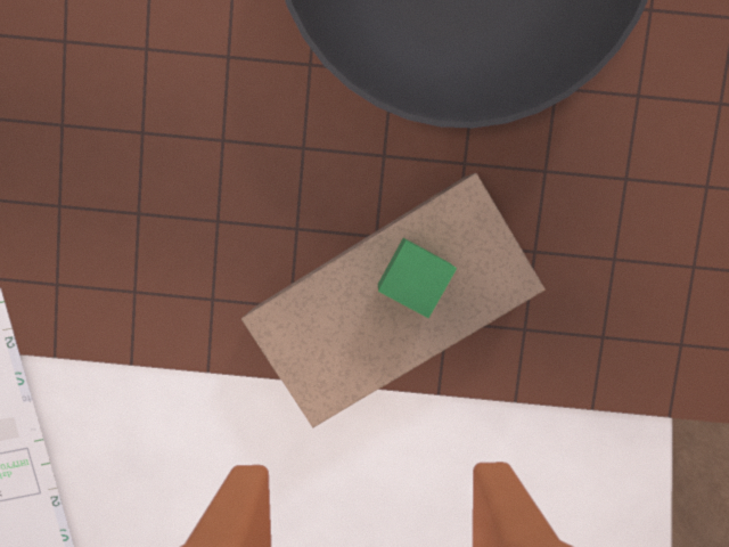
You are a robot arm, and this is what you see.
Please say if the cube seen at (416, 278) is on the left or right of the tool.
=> right
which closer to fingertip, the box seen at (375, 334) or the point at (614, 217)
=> the box seen at (375, 334)
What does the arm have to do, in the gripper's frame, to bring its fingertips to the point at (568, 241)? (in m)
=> 0.122m to the right, 0.042m up, 0.233m forward
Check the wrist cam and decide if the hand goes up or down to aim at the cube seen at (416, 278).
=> up
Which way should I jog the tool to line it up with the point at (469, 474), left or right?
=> right
